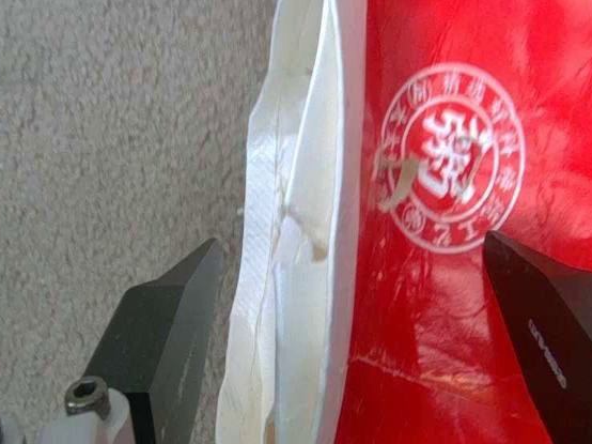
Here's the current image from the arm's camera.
Tell me the distance from the camera to the wrapper at pixel (458,306). Report lengths in centimetres.
14cm.

Could you work out the distance between the surface at (130,159) and the wrapper at pixel (458,306) in centimetres?
About 12cm.

What distance is the surface at (544,112) from the camera at in centimetres?
Roughly 14cm.

Is the surface at (130,159) further away from the camera than the surface at (414,118)? (Y/N)
Y

What's the distance from my viewpoint to the surface at (275,104) in centimetres?
15cm from the camera.

Depth estimate for the surface at (63,100), please. Report lengths in centimetres.
I'd say 20cm.

Where along the depth axis is the surface at (4,306), counting from the camera in centimetres?
20cm.

